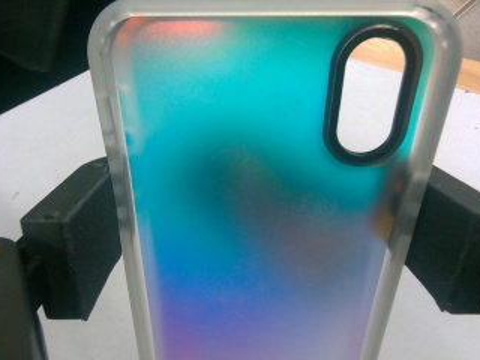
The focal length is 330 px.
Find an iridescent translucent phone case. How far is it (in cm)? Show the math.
Pixel: (267, 215)
Edge pixels: (114, 180), (426, 180)
Span in the image = 426 - 114 = 312 px
True span ~ 7.4 cm
Depth = focal length * true span / span in the image = 330 * 7.4 / 312 = 7.8 cm
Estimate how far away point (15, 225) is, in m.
0.276
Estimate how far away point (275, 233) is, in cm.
7.9
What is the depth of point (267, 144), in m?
0.074
